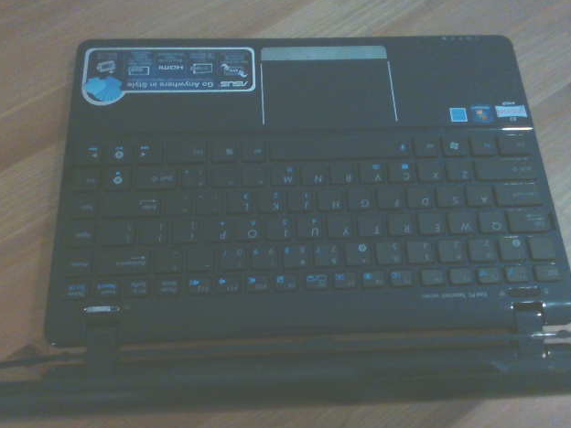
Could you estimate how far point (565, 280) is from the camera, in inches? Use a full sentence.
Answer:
Point (565, 280) is at a depth of 12.8 in.
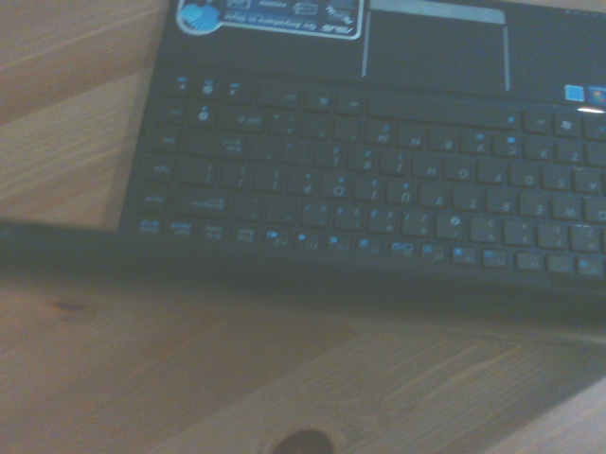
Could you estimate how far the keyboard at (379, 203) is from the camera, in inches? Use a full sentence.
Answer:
The keyboard at (379, 203) is at a depth of 12.4 in.
